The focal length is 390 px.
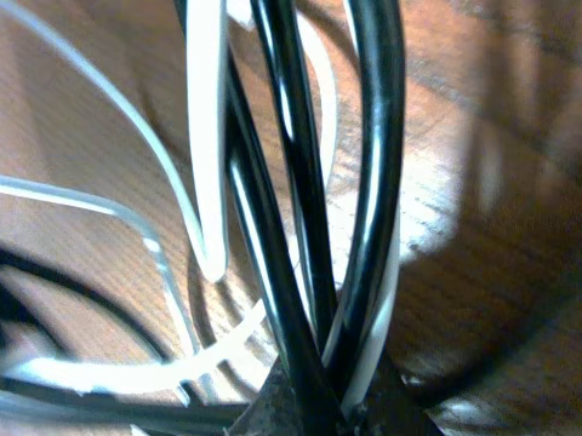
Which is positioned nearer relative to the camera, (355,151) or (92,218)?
(355,151)

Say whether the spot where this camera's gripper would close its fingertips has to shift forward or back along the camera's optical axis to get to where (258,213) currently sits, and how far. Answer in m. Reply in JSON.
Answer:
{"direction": "back", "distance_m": 0.026}

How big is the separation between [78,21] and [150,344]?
0.112m

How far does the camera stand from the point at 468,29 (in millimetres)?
69

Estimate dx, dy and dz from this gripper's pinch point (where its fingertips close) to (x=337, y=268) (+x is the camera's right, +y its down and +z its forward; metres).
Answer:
(0.004, -0.022, 0.001)

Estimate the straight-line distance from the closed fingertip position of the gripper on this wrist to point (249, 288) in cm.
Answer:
3.0

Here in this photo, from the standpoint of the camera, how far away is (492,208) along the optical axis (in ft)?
0.238

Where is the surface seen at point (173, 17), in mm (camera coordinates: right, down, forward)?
(-31, -54, 109)

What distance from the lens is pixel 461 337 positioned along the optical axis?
0.081 m

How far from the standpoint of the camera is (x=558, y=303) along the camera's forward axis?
6.9cm

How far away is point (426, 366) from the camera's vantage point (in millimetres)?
87

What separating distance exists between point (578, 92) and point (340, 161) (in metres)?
0.047

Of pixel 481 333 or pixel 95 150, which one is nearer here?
pixel 481 333

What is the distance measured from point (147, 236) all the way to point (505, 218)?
0.108m

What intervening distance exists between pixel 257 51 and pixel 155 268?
0.078 metres

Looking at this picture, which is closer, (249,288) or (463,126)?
(463,126)

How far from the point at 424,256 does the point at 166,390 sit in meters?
0.111

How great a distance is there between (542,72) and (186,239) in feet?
0.331

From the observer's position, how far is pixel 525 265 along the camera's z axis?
71 millimetres

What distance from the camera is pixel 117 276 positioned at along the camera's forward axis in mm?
149

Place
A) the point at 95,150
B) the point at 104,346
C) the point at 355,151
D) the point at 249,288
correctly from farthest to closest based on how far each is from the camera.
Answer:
the point at 104,346 > the point at 95,150 > the point at 249,288 > the point at 355,151

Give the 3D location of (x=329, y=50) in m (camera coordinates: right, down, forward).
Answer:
(0.009, -0.037, 0.085)

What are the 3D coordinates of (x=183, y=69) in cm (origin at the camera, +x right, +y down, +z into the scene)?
(-2.9, -4.1, 11.0)

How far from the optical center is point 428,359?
86mm

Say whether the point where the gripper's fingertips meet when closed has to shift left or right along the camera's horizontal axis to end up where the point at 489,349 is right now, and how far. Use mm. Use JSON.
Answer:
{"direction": "right", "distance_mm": 33}

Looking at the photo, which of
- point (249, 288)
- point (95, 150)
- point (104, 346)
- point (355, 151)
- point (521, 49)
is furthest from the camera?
point (104, 346)

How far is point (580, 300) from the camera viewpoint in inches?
2.64
